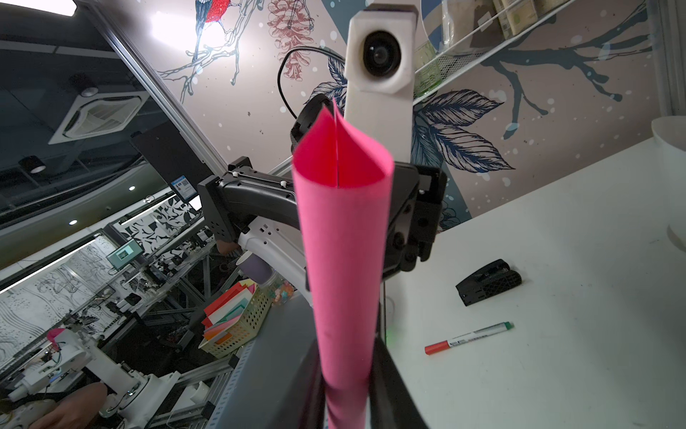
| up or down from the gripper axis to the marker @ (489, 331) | Down. |
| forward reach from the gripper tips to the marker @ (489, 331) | 20.7 centimetres. |
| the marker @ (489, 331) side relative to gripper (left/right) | Right. |
